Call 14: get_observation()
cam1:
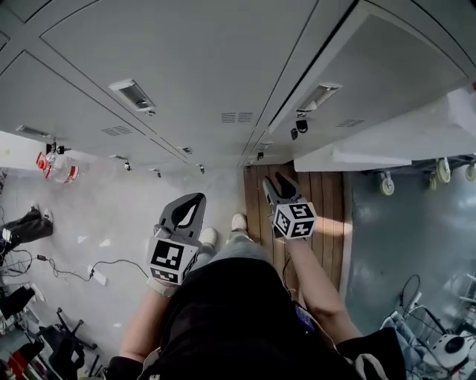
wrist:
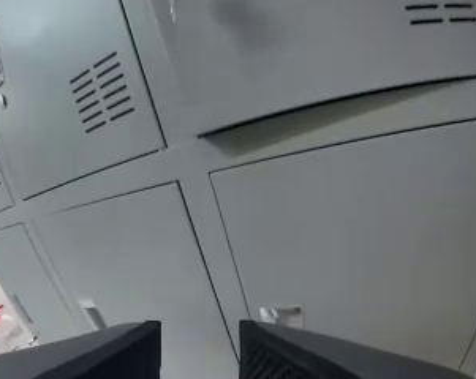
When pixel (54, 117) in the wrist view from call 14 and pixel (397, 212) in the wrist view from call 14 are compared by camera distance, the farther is pixel (54, 117) in the wrist view from call 14.
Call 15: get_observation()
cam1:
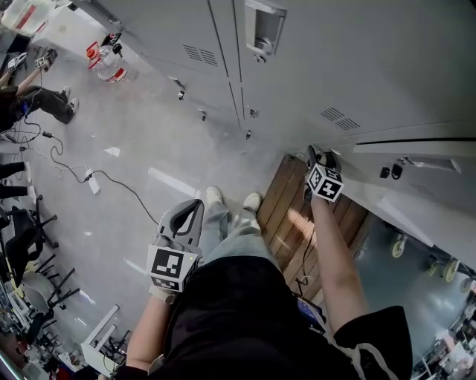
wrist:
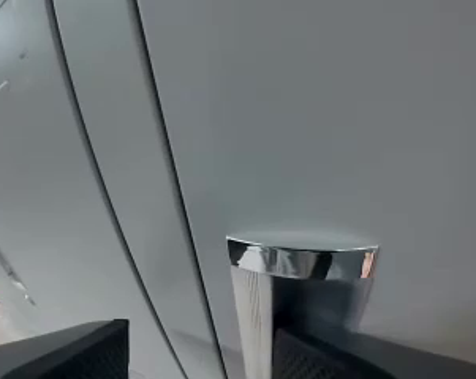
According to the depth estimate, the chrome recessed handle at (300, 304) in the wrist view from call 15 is 75 millimetres from the camera.
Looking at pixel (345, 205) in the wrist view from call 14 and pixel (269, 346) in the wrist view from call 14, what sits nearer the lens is pixel (269, 346) in the wrist view from call 14.
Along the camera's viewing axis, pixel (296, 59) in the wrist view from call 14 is 153 millimetres out.
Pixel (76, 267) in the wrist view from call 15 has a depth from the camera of 117 millimetres.
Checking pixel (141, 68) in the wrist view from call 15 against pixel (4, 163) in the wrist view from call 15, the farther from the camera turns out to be pixel (4, 163) in the wrist view from call 15.
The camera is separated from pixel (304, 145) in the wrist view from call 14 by 183 millimetres.
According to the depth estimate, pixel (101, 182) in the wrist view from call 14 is 230 millimetres from the camera.
